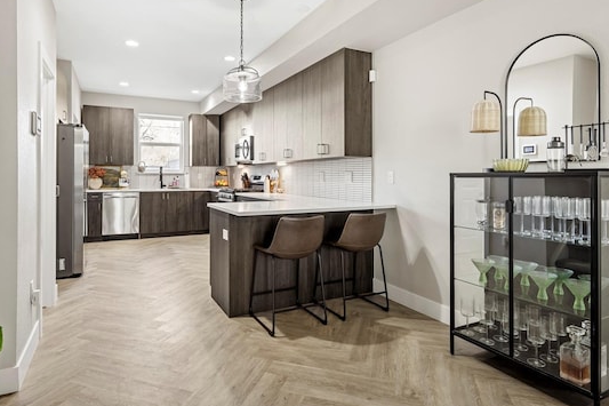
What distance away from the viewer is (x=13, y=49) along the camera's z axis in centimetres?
210

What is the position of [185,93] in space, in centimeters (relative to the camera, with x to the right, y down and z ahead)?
(-225, -207, 748)

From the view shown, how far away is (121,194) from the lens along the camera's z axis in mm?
7103

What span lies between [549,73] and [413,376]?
80.9 inches

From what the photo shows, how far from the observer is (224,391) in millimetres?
2171

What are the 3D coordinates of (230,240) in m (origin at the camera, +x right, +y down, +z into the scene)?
(-0.63, 0.32, 3.33)

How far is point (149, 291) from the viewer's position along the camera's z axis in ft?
13.3

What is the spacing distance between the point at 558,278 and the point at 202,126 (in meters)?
7.15

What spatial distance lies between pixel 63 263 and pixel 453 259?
409 cm

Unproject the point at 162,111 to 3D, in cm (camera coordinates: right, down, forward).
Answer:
(-293, -188, 813)

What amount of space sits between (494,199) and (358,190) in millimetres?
1966

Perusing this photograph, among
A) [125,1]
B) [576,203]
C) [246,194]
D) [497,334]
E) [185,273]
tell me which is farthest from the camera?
[246,194]

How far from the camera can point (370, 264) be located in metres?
4.15

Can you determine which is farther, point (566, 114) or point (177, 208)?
point (177, 208)

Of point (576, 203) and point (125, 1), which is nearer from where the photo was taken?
point (576, 203)

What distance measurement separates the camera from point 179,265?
203 inches

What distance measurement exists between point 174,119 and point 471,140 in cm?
670

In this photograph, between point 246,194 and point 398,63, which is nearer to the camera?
point 398,63

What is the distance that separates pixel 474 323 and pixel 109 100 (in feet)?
24.5

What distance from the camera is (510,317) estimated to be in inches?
96.6

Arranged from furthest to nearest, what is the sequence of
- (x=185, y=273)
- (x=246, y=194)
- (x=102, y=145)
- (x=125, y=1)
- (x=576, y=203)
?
(x=102, y=145) > (x=246, y=194) > (x=185, y=273) > (x=125, y=1) > (x=576, y=203)

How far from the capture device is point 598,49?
7.66 feet

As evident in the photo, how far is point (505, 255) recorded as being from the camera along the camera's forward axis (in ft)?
8.41
